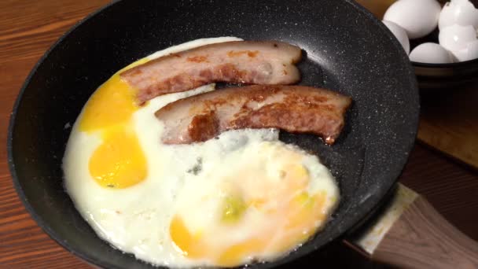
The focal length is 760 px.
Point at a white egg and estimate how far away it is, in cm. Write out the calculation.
Position in the image: (431, 54)
Edges: (410, 53), (451, 56)
Apparent size = √((451 - 410)² + (56 - 53)²) = 41 px
Real size ≈ 4.6 cm
Depth = focal length × real size / apparent size = 760 × 4.6 / 41 = 85.3 cm
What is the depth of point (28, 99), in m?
0.82
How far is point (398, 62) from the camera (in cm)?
79.5
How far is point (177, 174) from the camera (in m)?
0.79
